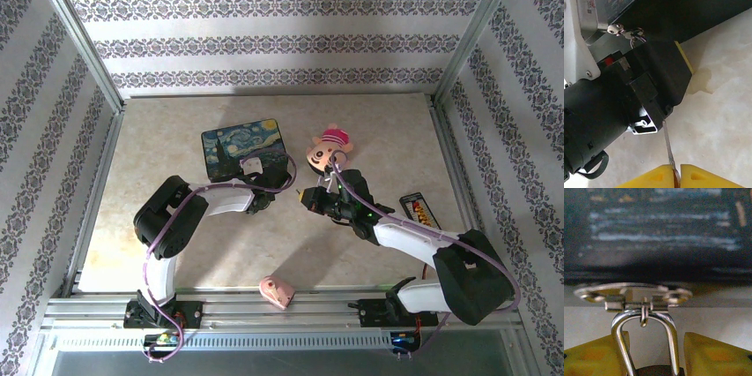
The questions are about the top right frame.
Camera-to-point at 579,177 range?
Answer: 0.456 m
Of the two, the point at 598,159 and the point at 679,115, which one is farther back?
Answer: The point at 679,115
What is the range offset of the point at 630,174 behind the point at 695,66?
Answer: 0.070 m
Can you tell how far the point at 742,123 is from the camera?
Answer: 0.191 m
